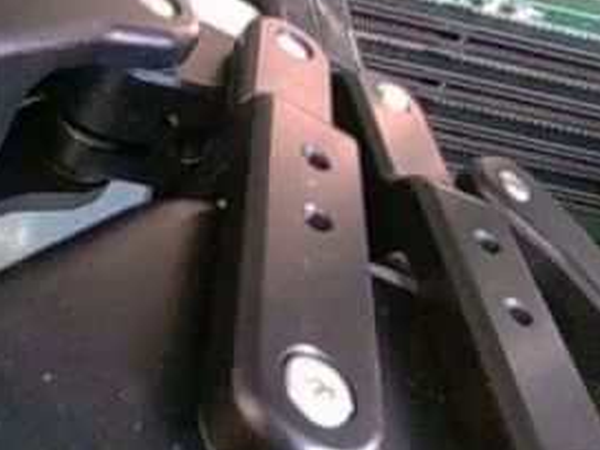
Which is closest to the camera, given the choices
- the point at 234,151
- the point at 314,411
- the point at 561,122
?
the point at 314,411

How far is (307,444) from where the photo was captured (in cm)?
6.0

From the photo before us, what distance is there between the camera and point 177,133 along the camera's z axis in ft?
0.359

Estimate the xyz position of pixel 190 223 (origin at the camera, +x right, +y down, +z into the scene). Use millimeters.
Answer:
(-10, 0, 82)

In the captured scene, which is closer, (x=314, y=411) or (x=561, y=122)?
(x=314, y=411)

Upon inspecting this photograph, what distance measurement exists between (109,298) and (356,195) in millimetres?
31

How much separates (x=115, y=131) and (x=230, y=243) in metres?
0.037

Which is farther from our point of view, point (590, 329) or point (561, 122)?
point (561, 122)

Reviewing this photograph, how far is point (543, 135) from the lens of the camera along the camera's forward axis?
178 mm

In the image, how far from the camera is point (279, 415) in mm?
60

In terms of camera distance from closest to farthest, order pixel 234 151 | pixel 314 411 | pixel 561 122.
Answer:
pixel 314 411, pixel 234 151, pixel 561 122

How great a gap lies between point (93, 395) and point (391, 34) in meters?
0.117

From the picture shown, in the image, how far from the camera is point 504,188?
0.367ft

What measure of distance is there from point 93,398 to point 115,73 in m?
0.051

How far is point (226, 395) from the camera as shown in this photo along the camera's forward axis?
0.202 feet

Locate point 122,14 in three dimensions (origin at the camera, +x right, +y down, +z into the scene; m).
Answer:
(-0.020, -0.024, 0.098)

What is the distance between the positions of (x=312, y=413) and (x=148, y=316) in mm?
16

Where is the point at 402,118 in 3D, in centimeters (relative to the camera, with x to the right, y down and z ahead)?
(1.3, -1.4, 11.5)

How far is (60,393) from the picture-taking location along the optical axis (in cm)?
6.0

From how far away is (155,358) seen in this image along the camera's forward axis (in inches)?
2.60

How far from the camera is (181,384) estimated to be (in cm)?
6.5

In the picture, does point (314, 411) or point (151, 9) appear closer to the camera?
point (314, 411)

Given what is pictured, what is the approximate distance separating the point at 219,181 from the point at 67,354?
3.3 centimetres
